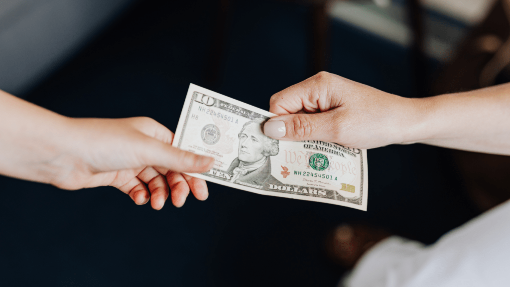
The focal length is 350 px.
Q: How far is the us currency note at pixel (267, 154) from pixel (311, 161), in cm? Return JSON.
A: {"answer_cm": 3.4}
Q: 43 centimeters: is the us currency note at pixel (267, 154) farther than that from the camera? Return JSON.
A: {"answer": false}
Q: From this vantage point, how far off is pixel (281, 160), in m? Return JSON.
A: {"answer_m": 0.266}
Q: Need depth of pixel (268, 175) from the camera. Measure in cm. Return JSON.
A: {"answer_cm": 26.4}
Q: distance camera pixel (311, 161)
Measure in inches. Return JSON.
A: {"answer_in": 10.5}
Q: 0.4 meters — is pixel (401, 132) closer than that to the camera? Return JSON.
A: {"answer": true}
